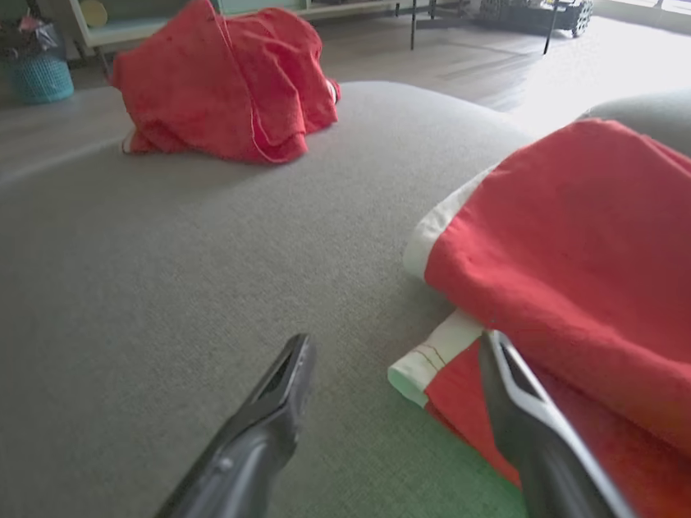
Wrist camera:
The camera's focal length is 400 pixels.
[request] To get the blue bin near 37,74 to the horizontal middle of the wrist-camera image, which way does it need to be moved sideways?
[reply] Right
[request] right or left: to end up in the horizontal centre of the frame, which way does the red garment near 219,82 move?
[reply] Right
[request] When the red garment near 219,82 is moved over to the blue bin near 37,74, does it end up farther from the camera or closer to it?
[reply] Farther
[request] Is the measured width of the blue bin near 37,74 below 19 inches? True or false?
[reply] True
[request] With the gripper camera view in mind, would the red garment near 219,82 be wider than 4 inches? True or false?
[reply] True
